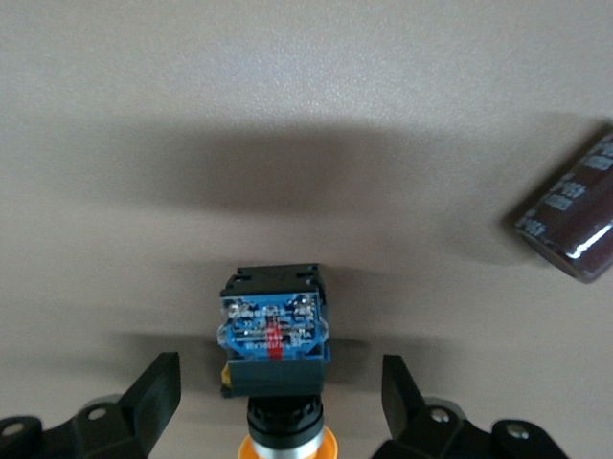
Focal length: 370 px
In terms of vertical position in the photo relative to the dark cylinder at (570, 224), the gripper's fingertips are further down.
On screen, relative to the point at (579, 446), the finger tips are higher.
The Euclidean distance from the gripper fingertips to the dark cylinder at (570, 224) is 122 mm.
